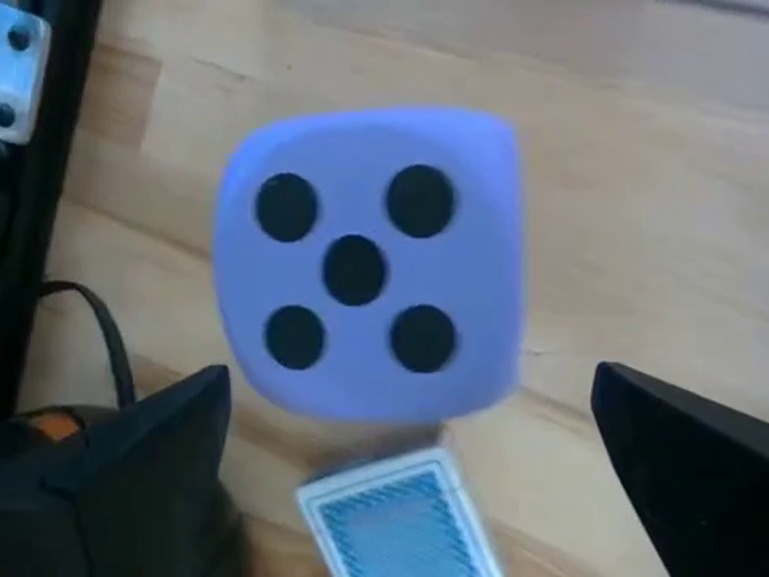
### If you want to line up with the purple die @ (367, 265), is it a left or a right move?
Left.

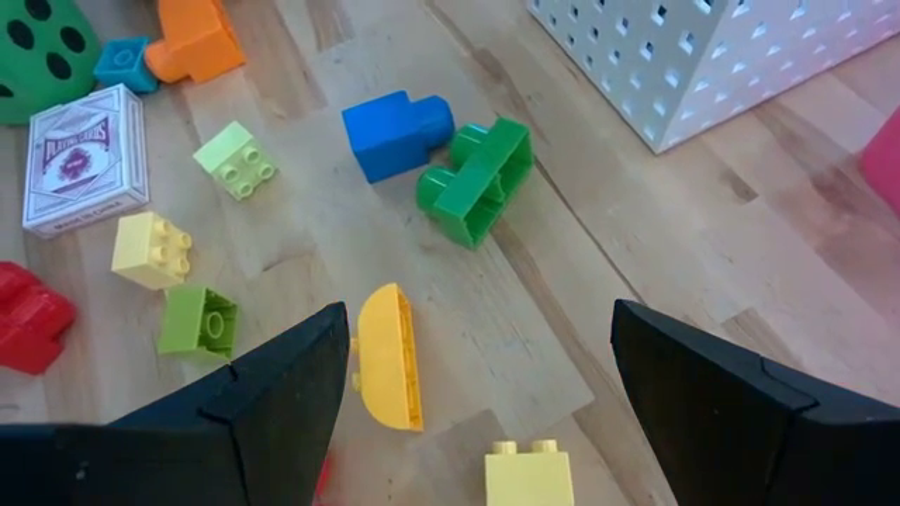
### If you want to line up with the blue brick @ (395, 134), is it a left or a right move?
Left.

